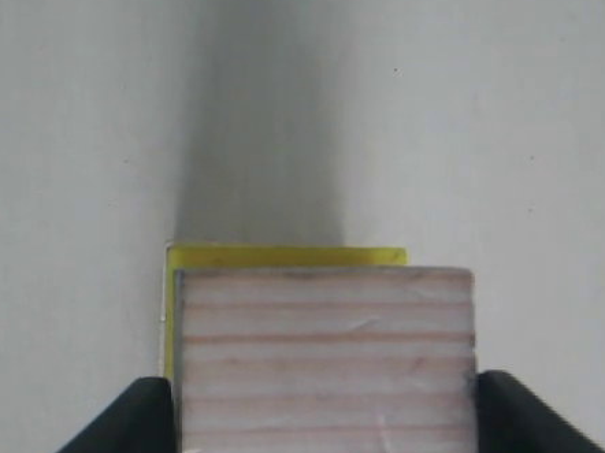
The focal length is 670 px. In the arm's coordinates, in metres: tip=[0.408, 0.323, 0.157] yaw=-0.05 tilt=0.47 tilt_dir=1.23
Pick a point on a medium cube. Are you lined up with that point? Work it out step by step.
Medium cube: at (327, 408)
Where the gripper would land: (322, 426)
Gap right in the image ≈ -0.001 m
Gap up in the image ≈ 0.005 m
Image right, in the arm's axes = (cos(yaw), sin(yaw)) = (cos(-0.05), sin(-0.05)) = (0.999, -0.050)
Image up, in the arm's axes = (-sin(yaw), cos(yaw)) = (0.050, 0.999)
Move = gap right × image right + gap up × image up = -0.001 × (0.999, -0.050) + 0.005 × (0.050, 0.999) = (-0.001, 0.005) m
Goal = tip + move = (0.408, 0.323) + (-0.001, 0.005) = (0.407, 0.328) m
Length of the move = √((-0.001)² + 0.005²) = 0.005 m
Lined up (within 0.02 m)? 0.005 < 0.02, so yes
